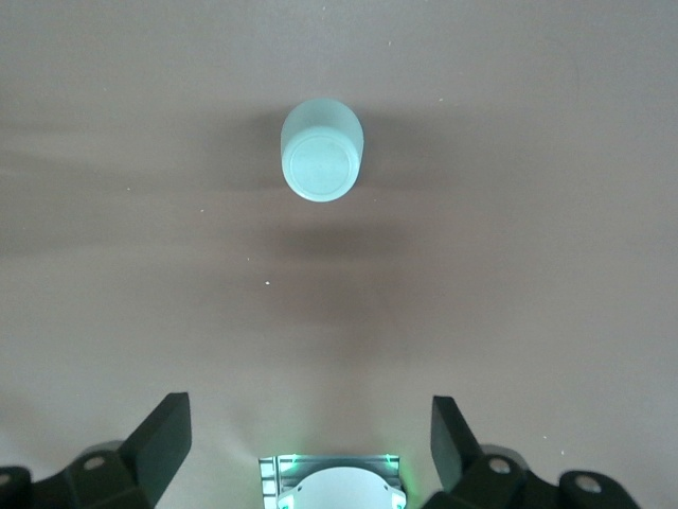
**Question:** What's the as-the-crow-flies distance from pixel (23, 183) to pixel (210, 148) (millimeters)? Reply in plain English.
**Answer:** The distance of pixel (23, 183) from pixel (210, 148) is about 180 mm.

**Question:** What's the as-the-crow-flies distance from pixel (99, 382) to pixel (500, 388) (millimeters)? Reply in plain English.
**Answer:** The distance of pixel (99, 382) from pixel (500, 388) is about 496 mm.

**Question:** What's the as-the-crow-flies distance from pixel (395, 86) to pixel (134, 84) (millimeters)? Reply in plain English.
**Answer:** The distance of pixel (395, 86) from pixel (134, 84) is about 221 mm.

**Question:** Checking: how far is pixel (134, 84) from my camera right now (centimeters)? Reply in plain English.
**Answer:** Pixel (134, 84) lies at roughly 34.2 cm from the camera.

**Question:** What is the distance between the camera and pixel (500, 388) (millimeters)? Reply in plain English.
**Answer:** Pixel (500, 388) lies at roughly 518 mm from the camera.

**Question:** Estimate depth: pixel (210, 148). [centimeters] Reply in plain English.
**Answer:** The depth of pixel (210, 148) is 36.8 cm.

